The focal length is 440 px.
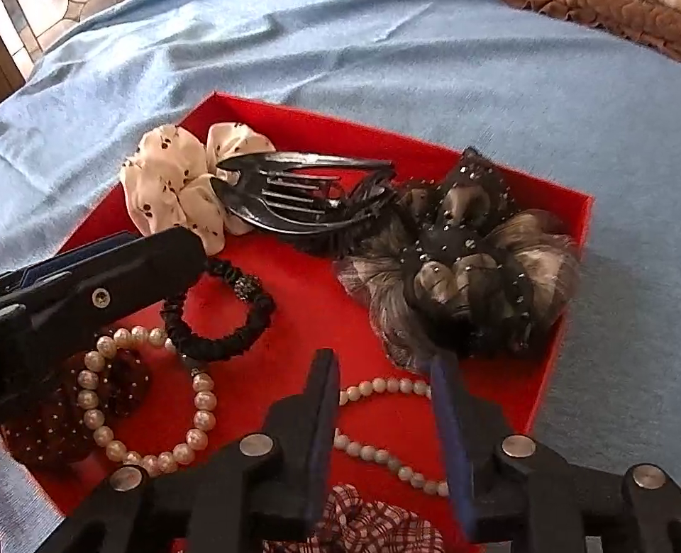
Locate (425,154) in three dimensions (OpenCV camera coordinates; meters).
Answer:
(0.042, -0.061, 0.210)

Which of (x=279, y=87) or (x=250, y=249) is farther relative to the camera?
(x=279, y=87)

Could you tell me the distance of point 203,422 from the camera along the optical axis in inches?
6.70

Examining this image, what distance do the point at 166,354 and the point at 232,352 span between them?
0.040 metres

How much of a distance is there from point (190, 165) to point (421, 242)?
131 millimetres

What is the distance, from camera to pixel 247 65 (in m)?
0.319

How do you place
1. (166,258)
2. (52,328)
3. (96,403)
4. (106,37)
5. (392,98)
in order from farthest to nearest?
(106,37) > (392,98) > (96,403) > (166,258) > (52,328)

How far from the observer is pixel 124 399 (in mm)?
177

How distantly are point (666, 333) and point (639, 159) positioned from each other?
12.5 cm

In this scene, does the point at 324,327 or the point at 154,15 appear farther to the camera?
the point at 154,15

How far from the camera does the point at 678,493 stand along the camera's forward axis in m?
0.057

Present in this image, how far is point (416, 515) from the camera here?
0.146 m

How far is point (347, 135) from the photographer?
0.227 m

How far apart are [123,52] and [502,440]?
1.683 ft

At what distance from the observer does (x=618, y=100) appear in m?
0.258

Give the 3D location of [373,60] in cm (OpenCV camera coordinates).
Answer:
(2.3, -16.7, 30.8)

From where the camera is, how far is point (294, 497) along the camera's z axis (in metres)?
0.069

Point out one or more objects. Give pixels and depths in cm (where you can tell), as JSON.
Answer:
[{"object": "small pearl strand", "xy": [381, 386]}, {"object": "larger pearl bracelet", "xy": [142, 396]}, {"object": "black hair tie", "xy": [219, 319]}, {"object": "grey-black flower scrunchie", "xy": [475, 269], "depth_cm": 14.5}]
